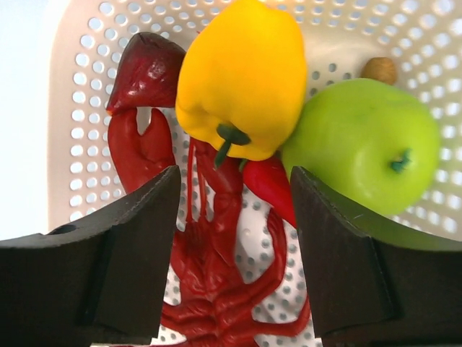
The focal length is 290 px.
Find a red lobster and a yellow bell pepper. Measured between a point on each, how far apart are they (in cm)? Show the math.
Red lobster: at (216, 282), depth ≈ 19.5 cm
Yellow bell pepper: at (242, 72), depth ≈ 13.4 cm
Gap across the image ≈ 12.6 cm
Depth gap = 19.5 - 13.4 = 6.1 cm
Distance = √(gap across the image² + depth gap²) = √(12.6² + 6.1²) = 14.0 cm
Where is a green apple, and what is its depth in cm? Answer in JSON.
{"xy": [360, 137], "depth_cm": 12.5}
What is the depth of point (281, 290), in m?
0.22
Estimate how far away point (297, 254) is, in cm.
21.7
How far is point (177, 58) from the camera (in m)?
0.17
